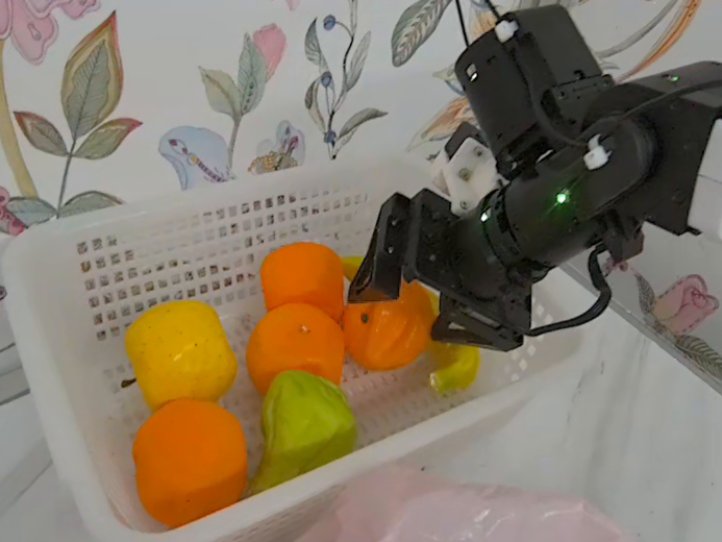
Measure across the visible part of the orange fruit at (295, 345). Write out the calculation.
Real span ≈ 6.9 cm
Edge pixels: (246, 351), (342, 340)
Span in pixels = sqrt((342 - 246)^2 + (351 - 340)^2) = 97 px
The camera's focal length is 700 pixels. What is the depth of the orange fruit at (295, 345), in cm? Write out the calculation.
Depth = focal length * real span / span in pixels = 700 * 6.9 / 97 = 49.8 cm
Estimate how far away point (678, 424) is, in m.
0.586
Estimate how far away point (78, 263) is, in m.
0.499
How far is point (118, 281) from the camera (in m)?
0.524
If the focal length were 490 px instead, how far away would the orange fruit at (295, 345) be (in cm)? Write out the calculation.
Depth = focal length * real span / span in pixels = 490 * 6.9 / 97 = 34.9 cm
